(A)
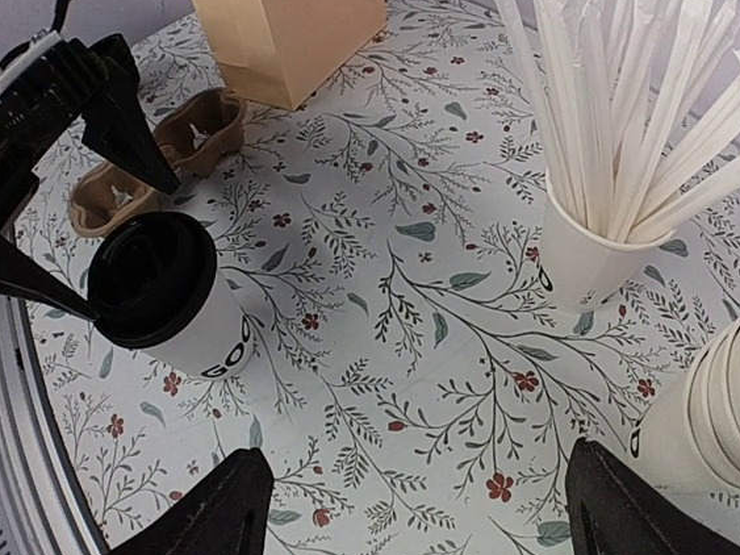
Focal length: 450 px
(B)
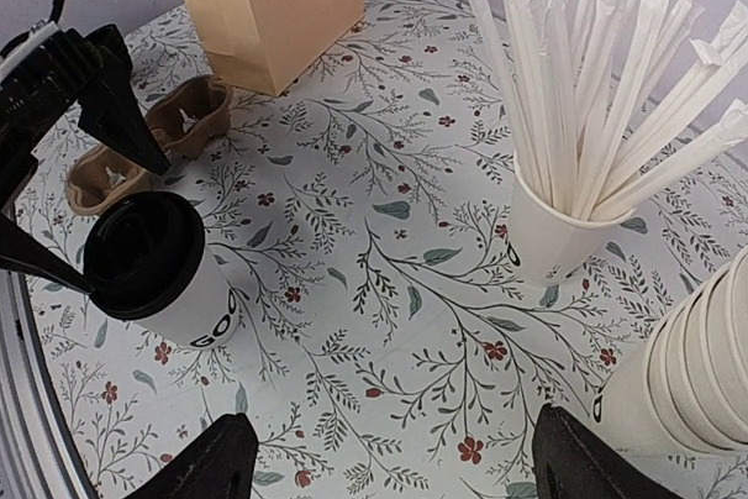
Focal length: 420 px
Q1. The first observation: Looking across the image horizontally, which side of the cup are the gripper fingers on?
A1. right

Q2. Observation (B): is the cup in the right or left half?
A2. left

